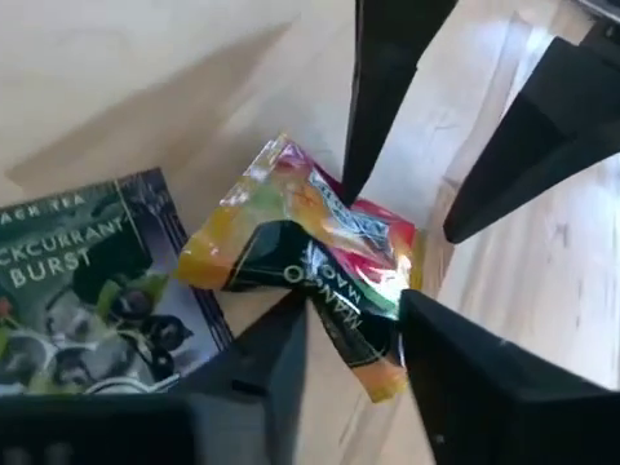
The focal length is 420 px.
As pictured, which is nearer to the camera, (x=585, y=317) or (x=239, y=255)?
(x=239, y=255)

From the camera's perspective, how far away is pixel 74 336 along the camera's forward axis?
9.3 centimetres

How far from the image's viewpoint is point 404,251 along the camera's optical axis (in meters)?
0.13

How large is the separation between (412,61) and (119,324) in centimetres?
9.3

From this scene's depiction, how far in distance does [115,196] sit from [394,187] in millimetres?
95

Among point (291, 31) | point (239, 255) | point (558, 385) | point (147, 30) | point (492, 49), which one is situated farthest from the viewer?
point (492, 49)

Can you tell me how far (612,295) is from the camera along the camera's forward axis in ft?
0.60

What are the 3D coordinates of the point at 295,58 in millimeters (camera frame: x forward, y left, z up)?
(164, 6, 68)

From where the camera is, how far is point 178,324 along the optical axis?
4.04 inches

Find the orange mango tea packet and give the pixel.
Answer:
(311,258)

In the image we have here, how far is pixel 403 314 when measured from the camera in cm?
10.0

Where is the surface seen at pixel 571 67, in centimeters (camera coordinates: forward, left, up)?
(12.5, -8.0, 5.0)

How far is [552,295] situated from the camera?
168 millimetres

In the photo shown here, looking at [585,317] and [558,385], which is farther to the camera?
[585,317]

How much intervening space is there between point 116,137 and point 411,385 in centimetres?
10.3

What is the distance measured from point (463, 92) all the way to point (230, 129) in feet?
0.41

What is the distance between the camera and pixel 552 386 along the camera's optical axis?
5.9 cm

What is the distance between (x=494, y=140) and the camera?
5.72 inches
